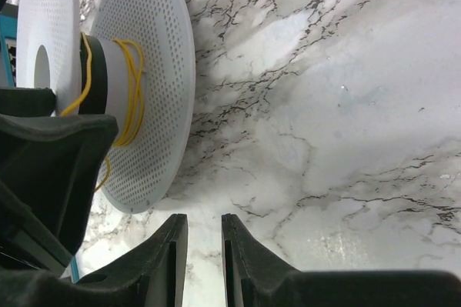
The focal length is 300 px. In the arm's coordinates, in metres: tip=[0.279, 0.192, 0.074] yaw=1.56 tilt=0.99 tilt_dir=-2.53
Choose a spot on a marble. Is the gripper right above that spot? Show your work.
Marble: pixel (325, 140)
Where the gripper would land: (270, 203)
Gap right in the picture ~ 0.035 m
Gap up in the picture ~ 0.039 m
Picture right, in the arm's axes = (cos(yaw), sin(yaw)) = (cos(1.56), sin(1.56)) = (0.011, 1.000)
Picture up, in the arm's axes = (-sin(yaw), cos(yaw)) = (-1.000, 0.011)
Move = gap right * picture right + gap up * picture up = 0.035 * (0.011, 1.000) + 0.039 * (-1.000, 0.011) = (-0.039, 0.035) m
Target = tip + move = (0.279, 0.192) + (-0.039, 0.035) = (0.240, 0.227) m
Length of the move = sqrt((-0.039)**2 + 0.035**2) = 0.052 m
Lined up (within 0.02 m)? 0.052 >= 0.02, so no
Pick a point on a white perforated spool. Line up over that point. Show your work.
White perforated spool: pixel (155, 22)
Where the gripper would land: (270, 203)
Gap right in the picture ~ -0.075 m
Gap up in the picture ~ 0.122 m
Picture right, in the arm's axes = (cos(yaw), sin(yaw)) = (cos(1.56), sin(1.56)) = (0.011, 1.000)
Picture up, in the arm's axes = (-sin(yaw), cos(yaw)) = (-1.000, 0.011)
Move = gap right * picture right + gap up * picture up = -0.075 * (0.011, 1.000) + 0.122 * (-1.000, 0.011) = (-0.123, -0.074) m
Target = tip + move = (0.279, 0.192) + (-0.123, -0.074) = (0.156, 0.118) m
Length of the move = sqrt((-0.123)**2 + (-0.074)**2) = 0.144 m
Lined up before the move (within 0.02 m)? 0.144 >= 0.02, so no
